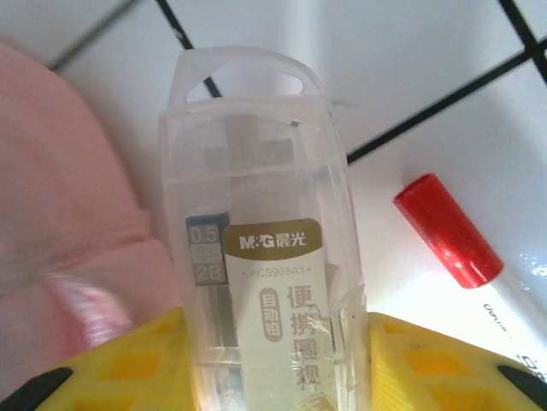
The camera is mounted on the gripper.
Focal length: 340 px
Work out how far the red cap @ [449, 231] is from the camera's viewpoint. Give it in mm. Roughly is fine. The depth is 107 millimeters.
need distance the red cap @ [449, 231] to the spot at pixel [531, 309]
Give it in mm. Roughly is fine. It comes to 38 millimeters.
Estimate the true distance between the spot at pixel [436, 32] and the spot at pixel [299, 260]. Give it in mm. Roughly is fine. Around 95 millimeters.
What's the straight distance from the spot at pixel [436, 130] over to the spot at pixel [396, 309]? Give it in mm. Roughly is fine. They're about 67 millimeters apart.
